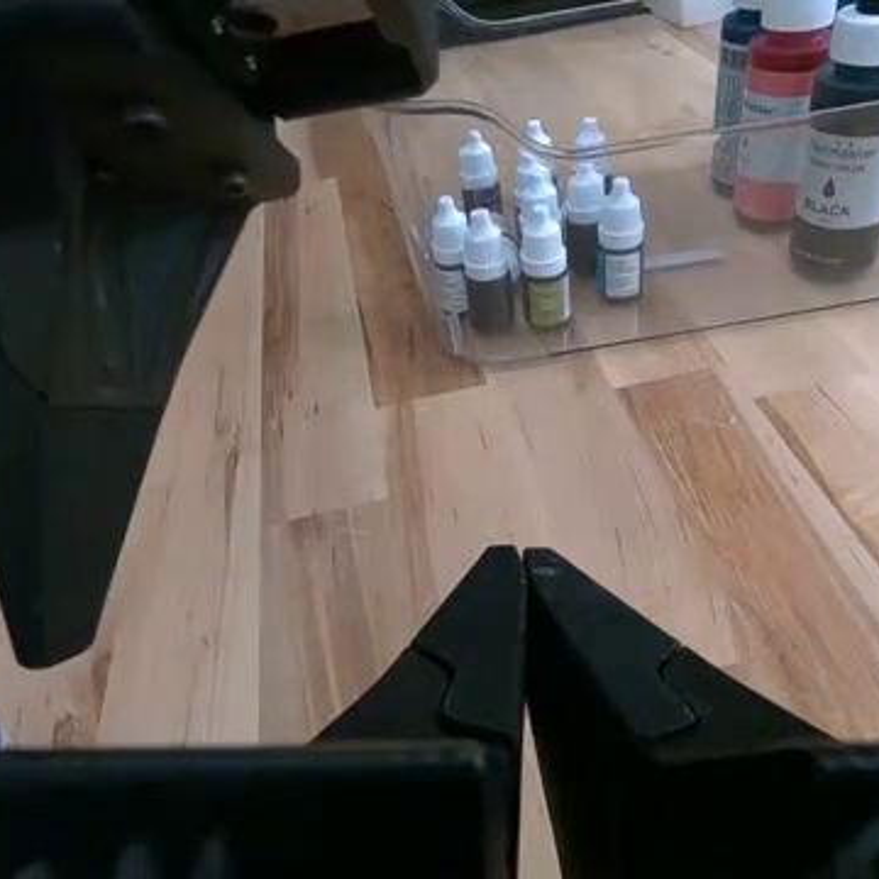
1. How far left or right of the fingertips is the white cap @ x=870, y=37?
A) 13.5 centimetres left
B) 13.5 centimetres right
B
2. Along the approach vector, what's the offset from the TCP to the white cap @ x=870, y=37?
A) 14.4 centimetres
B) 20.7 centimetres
B
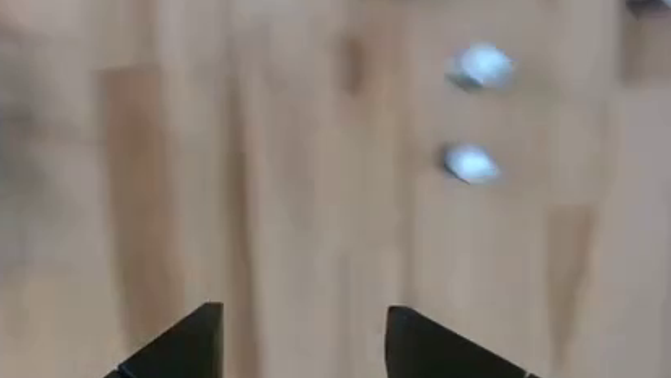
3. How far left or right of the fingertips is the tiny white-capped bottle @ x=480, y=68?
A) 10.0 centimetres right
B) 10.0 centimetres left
A
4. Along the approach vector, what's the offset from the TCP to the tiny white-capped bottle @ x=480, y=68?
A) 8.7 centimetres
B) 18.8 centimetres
B
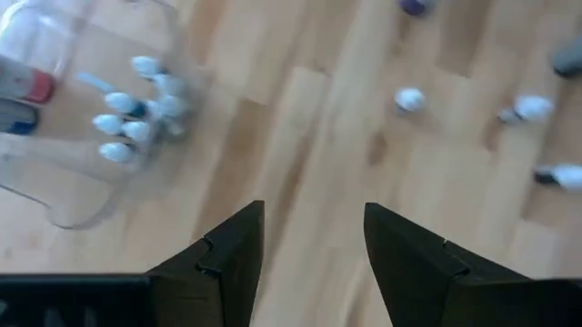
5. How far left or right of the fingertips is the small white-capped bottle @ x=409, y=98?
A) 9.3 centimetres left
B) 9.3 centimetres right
B
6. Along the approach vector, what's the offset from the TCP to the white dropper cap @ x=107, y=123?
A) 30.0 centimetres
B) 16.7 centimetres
B
